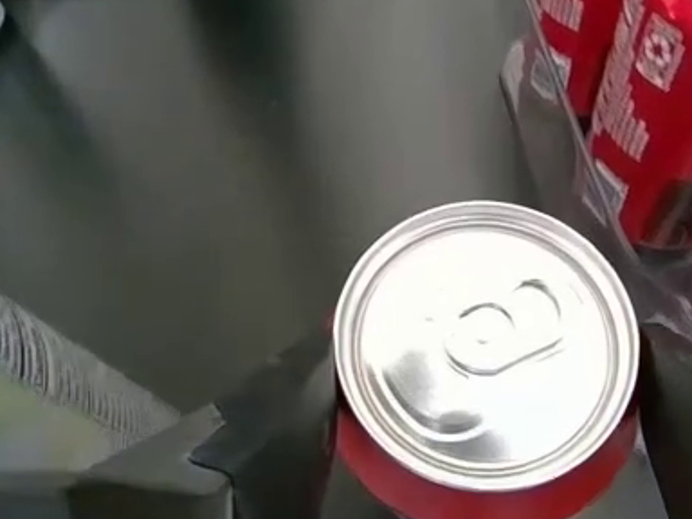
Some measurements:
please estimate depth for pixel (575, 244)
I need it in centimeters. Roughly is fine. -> 10 cm
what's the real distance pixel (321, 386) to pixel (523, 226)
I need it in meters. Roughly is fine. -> 0.05 m
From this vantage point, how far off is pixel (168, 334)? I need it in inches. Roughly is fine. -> 10 in
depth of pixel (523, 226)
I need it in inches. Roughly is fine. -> 4 in
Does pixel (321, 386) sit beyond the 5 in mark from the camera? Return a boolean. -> False
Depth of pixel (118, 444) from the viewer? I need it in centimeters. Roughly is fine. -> 14 cm
